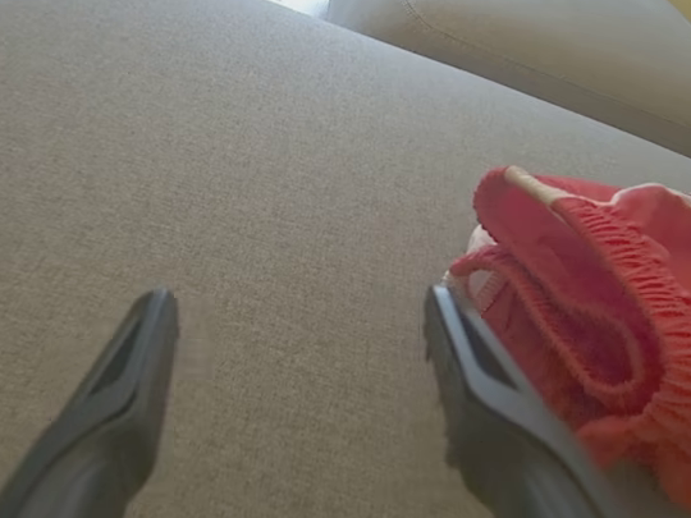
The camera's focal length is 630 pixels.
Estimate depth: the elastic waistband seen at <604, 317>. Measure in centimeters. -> approximately 19.6 cm
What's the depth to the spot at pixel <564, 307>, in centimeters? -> approximately 20.5 cm
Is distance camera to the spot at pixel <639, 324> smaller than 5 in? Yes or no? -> no
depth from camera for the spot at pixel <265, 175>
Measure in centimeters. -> approximately 27.6 cm
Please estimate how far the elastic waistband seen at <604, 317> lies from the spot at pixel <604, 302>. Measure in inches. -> approximately 0.2 in
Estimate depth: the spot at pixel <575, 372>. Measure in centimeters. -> approximately 20.2 cm
